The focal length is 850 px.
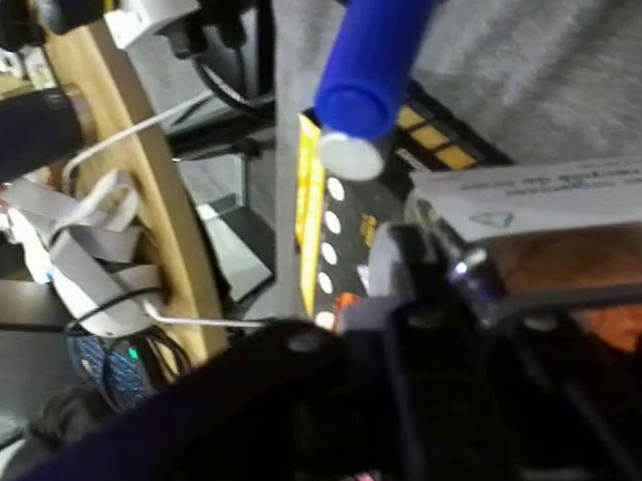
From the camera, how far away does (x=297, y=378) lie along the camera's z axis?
11.2 cm

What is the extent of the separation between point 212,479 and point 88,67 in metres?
0.75

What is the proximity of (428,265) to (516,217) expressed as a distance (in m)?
0.02

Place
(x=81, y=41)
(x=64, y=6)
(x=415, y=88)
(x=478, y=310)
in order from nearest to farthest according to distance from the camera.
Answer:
(x=478, y=310)
(x=415, y=88)
(x=64, y=6)
(x=81, y=41)

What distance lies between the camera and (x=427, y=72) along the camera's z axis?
1.305ft

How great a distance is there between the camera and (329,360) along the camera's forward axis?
0.386ft

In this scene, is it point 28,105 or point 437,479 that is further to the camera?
point 28,105

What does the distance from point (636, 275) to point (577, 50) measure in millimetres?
207

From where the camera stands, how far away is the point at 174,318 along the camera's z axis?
85.5cm

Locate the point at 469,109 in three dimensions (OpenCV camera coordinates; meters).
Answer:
(0.067, -0.060, 0.385)

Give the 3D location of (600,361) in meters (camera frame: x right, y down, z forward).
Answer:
(0.038, 0.016, 0.119)

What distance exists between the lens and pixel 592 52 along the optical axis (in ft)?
1.04

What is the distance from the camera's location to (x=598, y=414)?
10.0 cm

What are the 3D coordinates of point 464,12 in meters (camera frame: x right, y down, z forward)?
(0.061, -0.099, 0.363)

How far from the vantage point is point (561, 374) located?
4.45 inches

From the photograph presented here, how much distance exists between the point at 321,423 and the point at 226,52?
0.49 metres

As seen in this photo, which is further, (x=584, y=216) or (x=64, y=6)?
(x=64, y=6)

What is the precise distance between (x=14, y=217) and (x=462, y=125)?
29.35 inches

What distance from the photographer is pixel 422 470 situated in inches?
3.52

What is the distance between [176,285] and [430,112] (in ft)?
1.63

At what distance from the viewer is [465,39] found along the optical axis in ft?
1.21

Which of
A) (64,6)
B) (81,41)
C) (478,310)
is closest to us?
(478,310)

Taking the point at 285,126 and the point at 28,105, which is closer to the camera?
the point at 285,126
